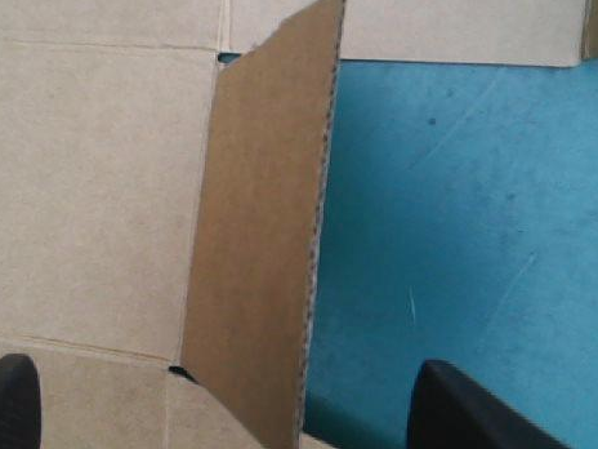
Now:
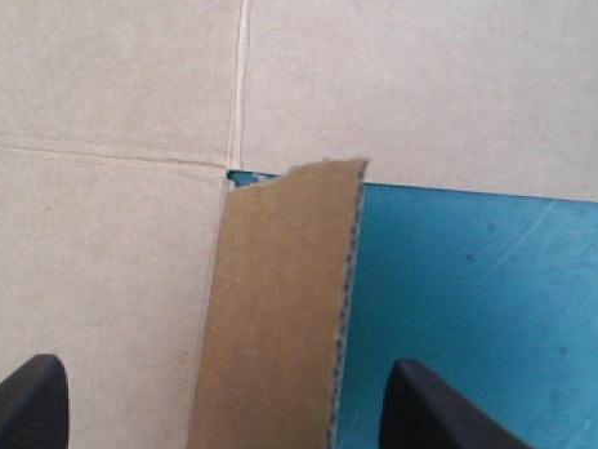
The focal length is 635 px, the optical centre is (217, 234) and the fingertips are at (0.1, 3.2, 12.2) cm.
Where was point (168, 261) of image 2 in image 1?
[165, 138]
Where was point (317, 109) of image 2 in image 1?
out of view
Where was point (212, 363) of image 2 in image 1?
[208, 216]
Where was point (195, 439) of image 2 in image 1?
[194, 285]
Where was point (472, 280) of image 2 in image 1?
[435, 141]
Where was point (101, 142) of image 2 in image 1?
[100, 32]
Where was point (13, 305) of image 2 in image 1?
[22, 185]
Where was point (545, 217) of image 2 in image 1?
[496, 81]
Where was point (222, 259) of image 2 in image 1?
[215, 129]
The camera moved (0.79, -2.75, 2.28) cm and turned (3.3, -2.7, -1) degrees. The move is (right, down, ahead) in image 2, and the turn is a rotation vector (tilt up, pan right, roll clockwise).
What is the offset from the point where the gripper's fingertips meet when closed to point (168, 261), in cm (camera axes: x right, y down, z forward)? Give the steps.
Same point in image 1: (165, 138)
Lens distortion: small
Without the rotation = (165, 138) rotated by (-3.3, 2.7, 1) degrees = (197, 175)
Parallax in y = 175 − 261 = -86 px
Pixels from centre = 175 − 234 = -59 px
Depth = (focal length × move down − pixels from centre × move ahead) ÷ parallax = (635 × (-2.75) − (-59) × 2.28) ÷ (-86) = (-1746.25 − (-134.52)) ÷ (-86) = -1611.73 ÷ (-86) = 18.7 cm
Right of the camera = (x − centre x) × depth ÷ focal length = (168 − 217) × 18.7 ÷ 635 = -1.4 cm
Down from the camera = (y − centre y) × depth ÷ focal length = (261 − 234) × 18.7 ÷ 635 = 0.8 cm
From the fingertips = (right, down, depth) − fingertips = (-1.4, 0.8, 18.7) − (0.1, 3.2, 12.2) = (-1.5, -2.4, 6.5) cm
Between the fingers? no
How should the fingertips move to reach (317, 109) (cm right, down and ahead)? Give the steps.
Same point in image 1: out of view, so can't triangulate
Depth by eye ≈ 17.4 cm
Right of the camera = (x − centre x) × depth ÷ focal length = (317 − 217) × 17.4 ÷ 635 = 2.7 cm
Down from the camera = (y − centre y) × depth ÷ focal length = (109 − 234) × 17.4 ÷ 635 = -3.4 cm
From the fingertips = (right, down, depth) − fingertips = (2.7, -3.4, 17.4) − (0.1, 3.2, 12.2) = (2.6, -6.6, 5.2) cm
Between the fingers? no
